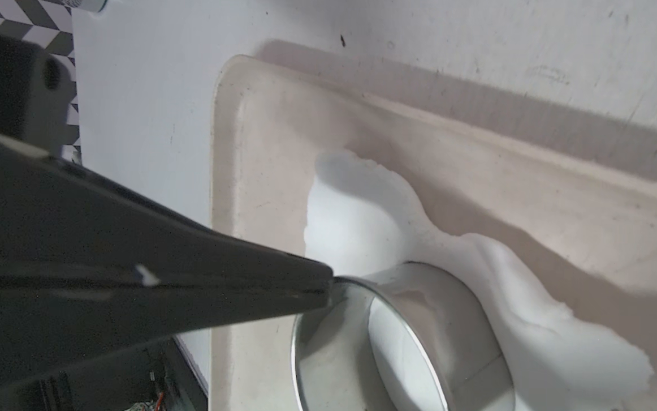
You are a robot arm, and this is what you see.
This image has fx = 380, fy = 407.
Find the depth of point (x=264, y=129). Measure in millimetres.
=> Around 200mm.
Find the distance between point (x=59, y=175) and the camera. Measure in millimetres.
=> Around 92mm.
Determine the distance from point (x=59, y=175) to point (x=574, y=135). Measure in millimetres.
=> Around 116mm.
